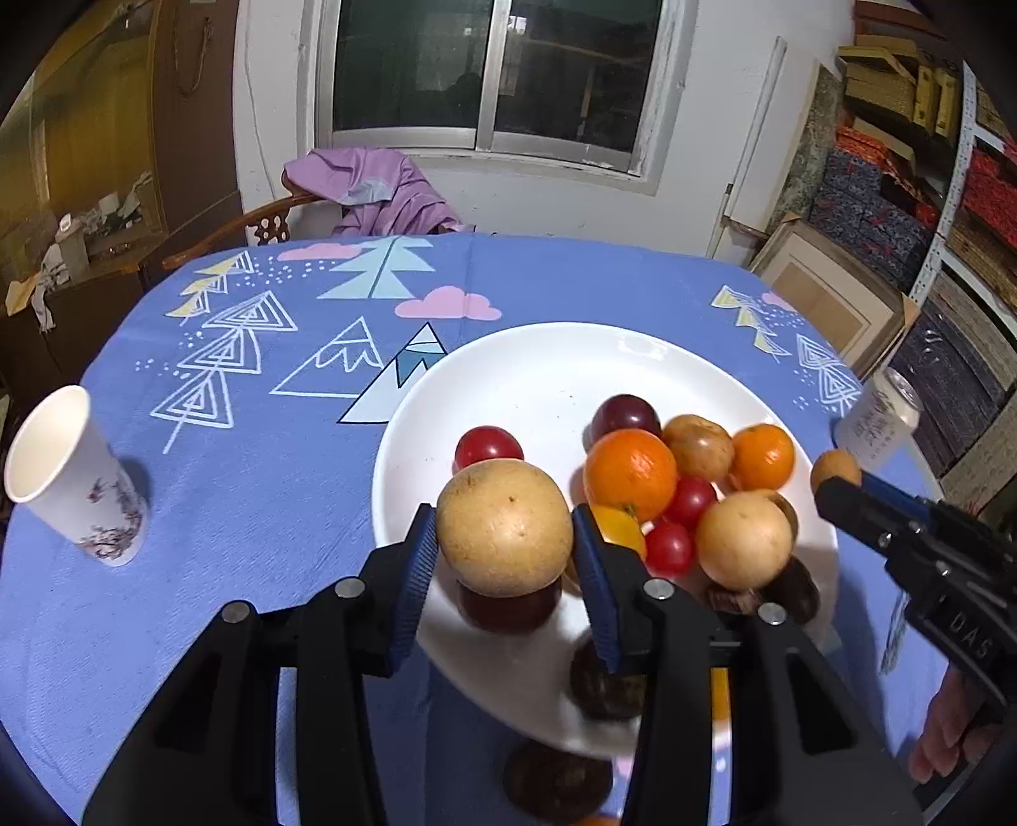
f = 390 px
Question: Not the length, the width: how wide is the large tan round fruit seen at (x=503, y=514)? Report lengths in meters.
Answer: 0.039m

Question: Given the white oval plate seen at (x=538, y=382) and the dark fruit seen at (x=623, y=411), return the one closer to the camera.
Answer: The dark fruit

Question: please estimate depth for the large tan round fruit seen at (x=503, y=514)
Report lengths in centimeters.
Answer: 10.3cm

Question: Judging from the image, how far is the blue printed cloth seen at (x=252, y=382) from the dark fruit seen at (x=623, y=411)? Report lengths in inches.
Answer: 9.5in

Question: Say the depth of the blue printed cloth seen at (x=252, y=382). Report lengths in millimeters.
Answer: 235mm

